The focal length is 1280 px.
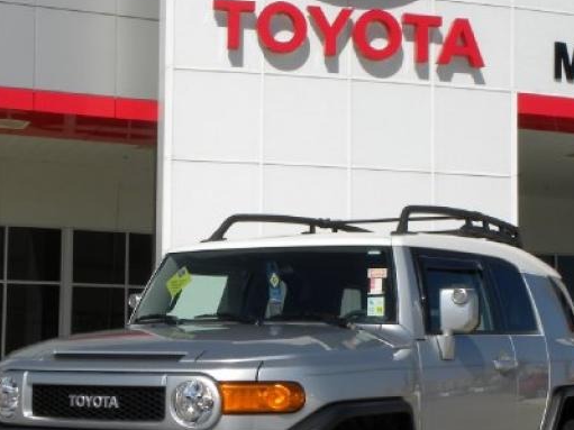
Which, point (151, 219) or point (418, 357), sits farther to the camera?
point (151, 219)

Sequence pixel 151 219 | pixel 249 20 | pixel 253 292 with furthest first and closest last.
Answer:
pixel 151 219
pixel 249 20
pixel 253 292

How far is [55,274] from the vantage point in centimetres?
2417

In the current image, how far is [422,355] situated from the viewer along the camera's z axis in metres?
6.88

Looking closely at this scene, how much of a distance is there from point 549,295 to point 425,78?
1011 cm

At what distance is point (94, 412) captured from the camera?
613 cm

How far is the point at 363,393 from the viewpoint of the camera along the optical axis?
6.29m

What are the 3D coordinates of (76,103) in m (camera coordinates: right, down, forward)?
(-3.15, -1.67, 19.18)

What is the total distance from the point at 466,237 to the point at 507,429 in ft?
4.19

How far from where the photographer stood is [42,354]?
6.53 meters

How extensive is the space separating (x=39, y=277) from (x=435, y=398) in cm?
1799

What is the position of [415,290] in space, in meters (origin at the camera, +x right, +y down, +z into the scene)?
(0.71, 0.42, 7.11)

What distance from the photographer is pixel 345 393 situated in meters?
6.16

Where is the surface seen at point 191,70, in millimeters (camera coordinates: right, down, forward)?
(-1319, -2000, 17689)

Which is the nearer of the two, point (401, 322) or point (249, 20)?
point (401, 322)

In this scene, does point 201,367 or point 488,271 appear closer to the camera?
point 201,367

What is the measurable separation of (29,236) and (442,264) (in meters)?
17.4

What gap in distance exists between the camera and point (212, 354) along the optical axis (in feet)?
19.8

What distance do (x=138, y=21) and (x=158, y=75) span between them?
124 centimetres

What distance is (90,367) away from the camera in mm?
6213

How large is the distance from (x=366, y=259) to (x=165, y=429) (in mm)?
1828

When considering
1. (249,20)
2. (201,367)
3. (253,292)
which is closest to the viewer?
(201,367)

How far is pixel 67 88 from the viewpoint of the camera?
62.9ft
